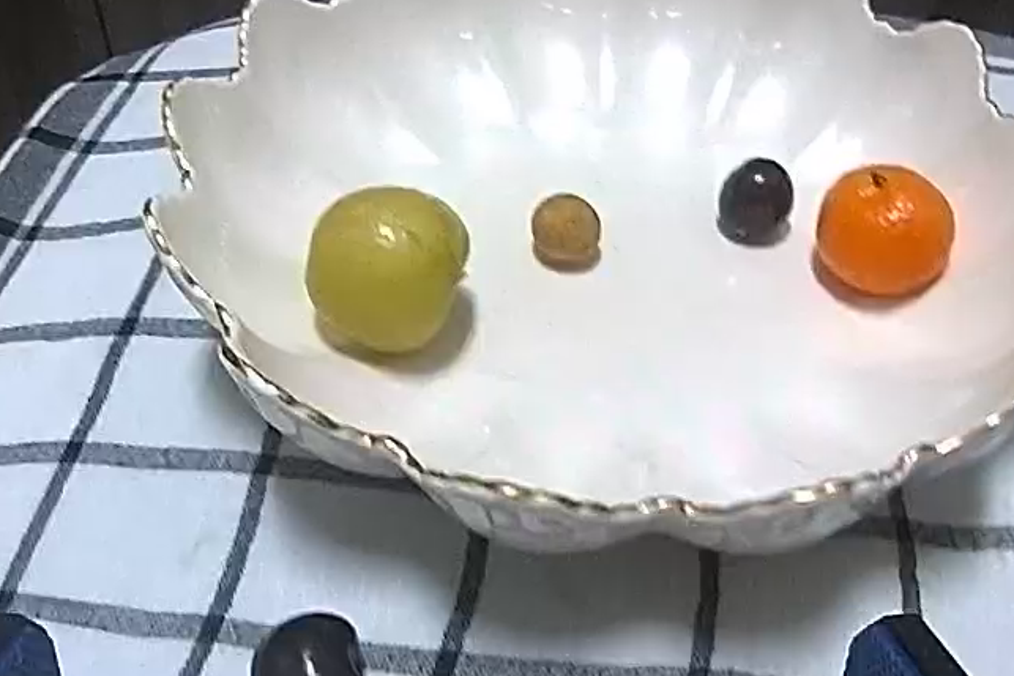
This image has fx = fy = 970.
Input: answer left or right: which way must the mandarin move to be horizontally centred in the image?
Output: left
Input: Direction check: does moving the mandarin to the small brown fruit at (565, 229) mean going left or right in the image?
Output: left
Input: Does the green fruit at (387, 267) measure narrower than 10 cm? Return a boolean.
Output: True
